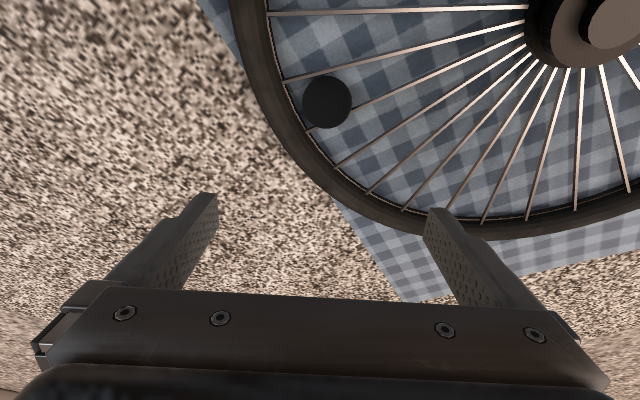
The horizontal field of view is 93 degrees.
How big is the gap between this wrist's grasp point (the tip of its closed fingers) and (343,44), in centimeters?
22.7

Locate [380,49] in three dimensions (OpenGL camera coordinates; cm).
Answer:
(6.3, 15.6, -31.6)

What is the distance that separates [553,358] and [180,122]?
40.8 cm

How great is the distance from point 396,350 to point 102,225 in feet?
1.95

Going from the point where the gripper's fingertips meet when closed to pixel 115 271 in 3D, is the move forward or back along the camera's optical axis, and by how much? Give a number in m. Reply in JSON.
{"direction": "back", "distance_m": 0.066}

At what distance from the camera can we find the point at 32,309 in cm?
72.7

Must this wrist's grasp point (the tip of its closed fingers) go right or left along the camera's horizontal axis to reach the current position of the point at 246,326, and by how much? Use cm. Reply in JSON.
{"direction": "left", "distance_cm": 1.8}

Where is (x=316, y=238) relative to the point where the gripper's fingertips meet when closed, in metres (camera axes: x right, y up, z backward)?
(-0.008, -0.057, -0.362)

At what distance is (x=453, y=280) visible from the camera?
0.13 meters

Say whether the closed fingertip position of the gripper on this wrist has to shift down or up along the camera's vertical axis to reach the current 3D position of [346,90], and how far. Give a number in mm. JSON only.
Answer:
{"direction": "up", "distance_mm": 126}

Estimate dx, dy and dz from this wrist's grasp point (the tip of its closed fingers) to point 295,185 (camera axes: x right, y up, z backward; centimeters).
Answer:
(-3.7, 3.0, -28.2)

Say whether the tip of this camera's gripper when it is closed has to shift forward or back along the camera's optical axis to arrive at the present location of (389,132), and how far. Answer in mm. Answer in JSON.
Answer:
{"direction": "forward", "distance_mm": 192}

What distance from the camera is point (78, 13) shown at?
301mm

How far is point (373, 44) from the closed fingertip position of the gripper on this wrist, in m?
0.23

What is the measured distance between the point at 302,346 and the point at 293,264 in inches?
20.73

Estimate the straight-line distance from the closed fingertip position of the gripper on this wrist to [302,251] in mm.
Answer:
398

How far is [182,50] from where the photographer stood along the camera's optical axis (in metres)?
0.32

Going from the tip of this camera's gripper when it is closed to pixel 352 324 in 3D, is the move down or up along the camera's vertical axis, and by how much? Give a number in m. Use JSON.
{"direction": "down", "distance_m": 0.019}

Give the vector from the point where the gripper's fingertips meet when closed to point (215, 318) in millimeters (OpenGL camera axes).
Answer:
(-25, -17, 97)

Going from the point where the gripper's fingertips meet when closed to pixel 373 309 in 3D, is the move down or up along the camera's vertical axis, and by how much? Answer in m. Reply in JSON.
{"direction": "down", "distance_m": 0.017}
